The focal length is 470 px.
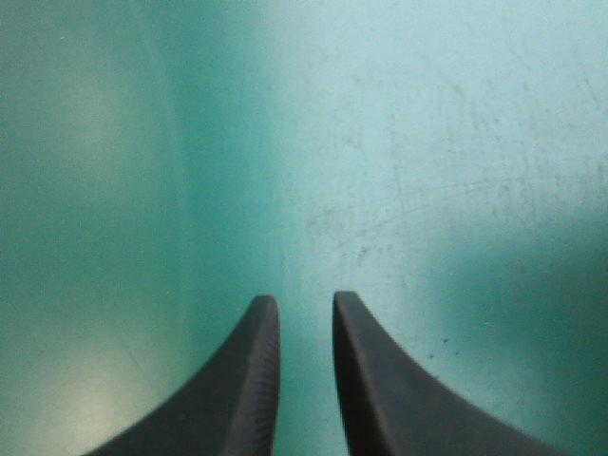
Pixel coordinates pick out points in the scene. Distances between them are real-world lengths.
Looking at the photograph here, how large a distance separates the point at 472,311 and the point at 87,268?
0.835ft

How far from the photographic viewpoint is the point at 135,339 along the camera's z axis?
0.993ft

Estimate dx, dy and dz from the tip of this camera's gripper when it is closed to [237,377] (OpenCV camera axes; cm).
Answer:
(-1.2, -0.2, -4.1)

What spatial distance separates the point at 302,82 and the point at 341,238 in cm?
12.2

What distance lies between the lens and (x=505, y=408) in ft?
0.964

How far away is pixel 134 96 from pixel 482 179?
258mm

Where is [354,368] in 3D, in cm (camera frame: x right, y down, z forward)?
(1.0, 3.1, 8.8)

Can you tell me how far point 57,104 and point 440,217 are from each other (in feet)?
0.939

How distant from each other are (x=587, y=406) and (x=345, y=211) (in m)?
0.193

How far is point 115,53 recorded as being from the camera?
0.357 metres

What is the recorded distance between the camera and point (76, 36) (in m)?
0.361

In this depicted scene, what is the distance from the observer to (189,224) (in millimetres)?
322

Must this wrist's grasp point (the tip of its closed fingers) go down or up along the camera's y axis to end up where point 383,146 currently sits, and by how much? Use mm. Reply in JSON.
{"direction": "up", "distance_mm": 73}

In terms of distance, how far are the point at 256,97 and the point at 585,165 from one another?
0.787 ft

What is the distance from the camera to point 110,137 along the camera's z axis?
33.9 centimetres

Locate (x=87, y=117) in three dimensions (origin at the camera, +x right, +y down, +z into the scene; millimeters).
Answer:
(-154, -63, 343)

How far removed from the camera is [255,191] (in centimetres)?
32.8

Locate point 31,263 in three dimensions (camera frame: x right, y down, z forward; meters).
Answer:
(-0.178, 0.039, 0.315)

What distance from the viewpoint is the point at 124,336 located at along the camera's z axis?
0.303 meters

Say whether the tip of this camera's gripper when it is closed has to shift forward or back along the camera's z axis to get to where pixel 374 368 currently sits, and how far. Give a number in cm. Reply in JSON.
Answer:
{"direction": "back", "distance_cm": 3.9}

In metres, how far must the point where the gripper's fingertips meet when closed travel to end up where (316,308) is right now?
0.192

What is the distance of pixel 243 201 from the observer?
1.070 ft
